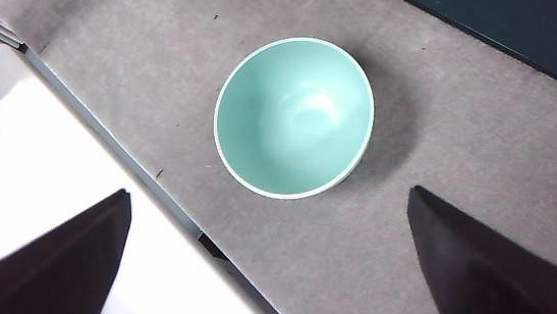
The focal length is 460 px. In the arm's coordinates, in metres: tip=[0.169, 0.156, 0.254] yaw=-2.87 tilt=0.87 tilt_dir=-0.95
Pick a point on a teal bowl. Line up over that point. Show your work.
Teal bowl: pixel (293, 115)
Spot straight below the gripper: (393, 267)
Error right in the image: about -0.065 m
Error up in the image: about 0.116 m
Image right, in the arm's axes = (cos(yaw), sin(yaw)) = (cos(-2.87), sin(-2.87)) = (-0.963, -0.268)
Image up, in the arm's axes = (-sin(yaw), cos(yaw)) = (0.268, -0.963)
Move = error right * image right + error up * image up = -0.065 * (-0.963, -0.268) + 0.116 * (0.268, -0.963) = (0.094, -0.094) m
Target = tip + move = (0.169, 0.156) + (0.094, -0.094) = (0.263, 0.062) m
Distance to move = sqrt(0.094^2 + (-0.094)^2) = 0.133 m
Lined up before the move (within 0.02 m)? 0.133 >= 0.02, so no
